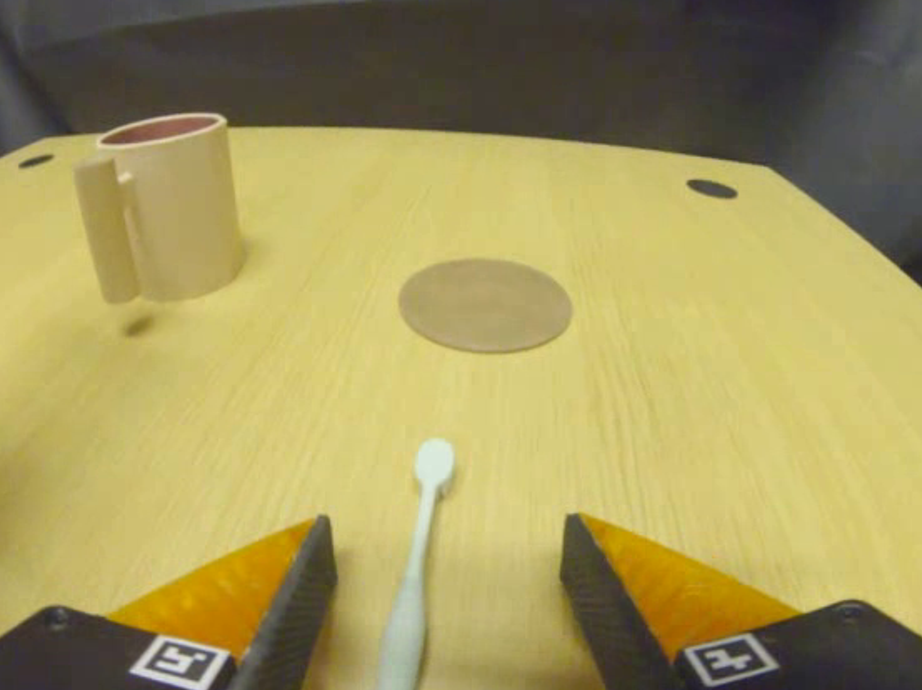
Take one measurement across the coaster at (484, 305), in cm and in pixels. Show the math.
Physical size ≈ 9.2 cm
Edges: (399, 306), (571, 306)
Size in the image = 571 - 399 = 172 px
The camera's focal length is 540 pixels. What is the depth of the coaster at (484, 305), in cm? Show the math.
Distance from the camera = focal length * physical size / size in the image = 540 * 9.2 / 172 = 28.9 cm
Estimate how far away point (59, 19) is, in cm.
58.8
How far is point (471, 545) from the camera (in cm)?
15.2
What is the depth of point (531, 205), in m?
0.411
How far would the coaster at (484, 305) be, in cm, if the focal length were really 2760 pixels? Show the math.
Distance from the camera = focal length * physical size / size in the image = 2760 * 9.2 / 172 = 147.6 cm
